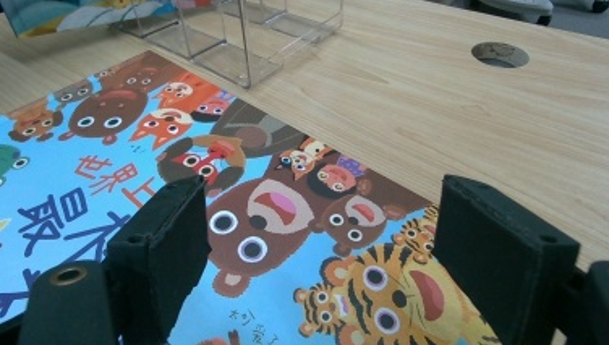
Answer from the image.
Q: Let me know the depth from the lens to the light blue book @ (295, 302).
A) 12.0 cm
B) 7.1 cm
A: A)
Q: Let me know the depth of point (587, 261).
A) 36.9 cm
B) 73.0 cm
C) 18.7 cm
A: C)
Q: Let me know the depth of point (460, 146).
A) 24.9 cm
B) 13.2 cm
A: A)
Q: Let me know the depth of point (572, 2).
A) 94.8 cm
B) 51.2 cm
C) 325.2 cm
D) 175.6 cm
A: D)
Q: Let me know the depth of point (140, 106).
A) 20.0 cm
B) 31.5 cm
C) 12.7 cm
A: A)
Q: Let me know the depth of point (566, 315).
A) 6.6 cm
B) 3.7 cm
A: A)
